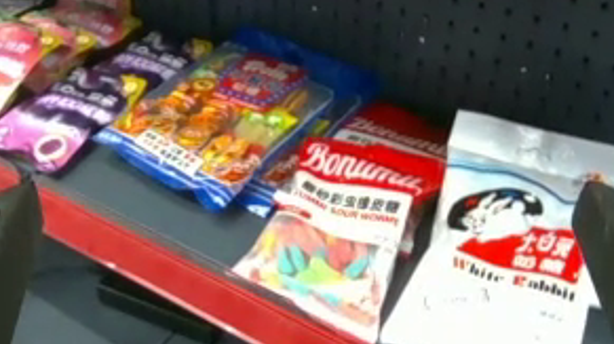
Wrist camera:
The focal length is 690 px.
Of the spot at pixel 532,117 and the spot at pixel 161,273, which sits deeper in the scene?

the spot at pixel 532,117

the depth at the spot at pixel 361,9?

71.7 cm

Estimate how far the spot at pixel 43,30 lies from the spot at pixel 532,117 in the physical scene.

53.4 cm

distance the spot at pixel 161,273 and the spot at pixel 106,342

46.9 cm

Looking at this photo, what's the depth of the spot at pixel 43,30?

78.8 cm

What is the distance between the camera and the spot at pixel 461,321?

50.6 cm

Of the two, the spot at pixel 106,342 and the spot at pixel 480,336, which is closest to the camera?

the spot at pixel 480,336

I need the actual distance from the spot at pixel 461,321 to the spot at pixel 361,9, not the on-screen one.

34.7 cm

